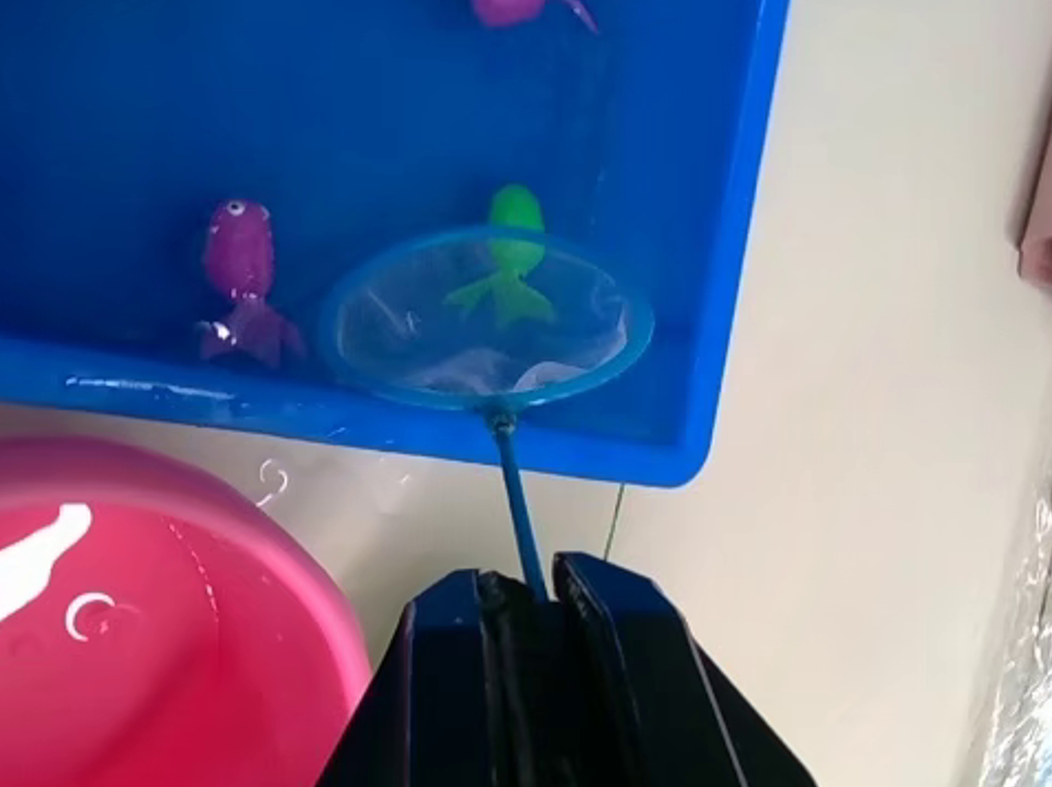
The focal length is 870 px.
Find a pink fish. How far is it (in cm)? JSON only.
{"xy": [256, 329], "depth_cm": 18.3}
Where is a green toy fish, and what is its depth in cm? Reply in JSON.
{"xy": [514, 208], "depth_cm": 21.0}
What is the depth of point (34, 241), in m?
0.161
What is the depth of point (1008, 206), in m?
0.375
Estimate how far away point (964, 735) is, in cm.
42.6
